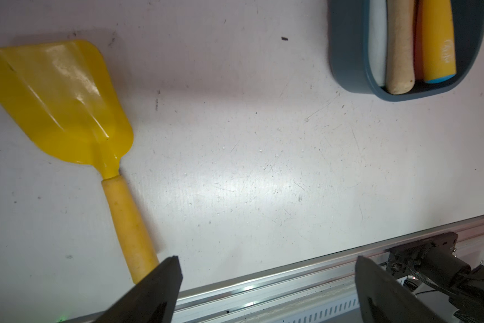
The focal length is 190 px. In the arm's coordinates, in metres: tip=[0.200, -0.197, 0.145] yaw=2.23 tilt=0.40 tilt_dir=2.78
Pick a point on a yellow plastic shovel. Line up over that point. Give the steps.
Yellow plastic shovel: at (56, 93)
Going straight down, the gripper lands at: (226, 178)
Gap right in the picture ≈ -0.122 m
Gap up in the picture ≈ 0.086 m
Picture right, in the arm's axes = (cos(yaw), sin(yaw)) = (cos(2.23), sin(2.23)) = (-0.612, 0.790)
Picture up, in the arm's axes = (-sin(yaw), cos(yaw)) = (-0.790, -0.612)
Move = gap right · picture right + gap up · picture up = -0.122 · (-0.612, 0.790) + 0.086 · (-0.790, -0.612) = (0.007, -0.149) m
Goal = tip + move = (0.200, -0.197) + (0.007, -0.149) = (0.207, -0.346) m
Length of the move = √(0.007² + (-0.149)²) = 0.149 m
Lined up before moving (within 0.02 m)? 0.149 ≥ 0.02, so no
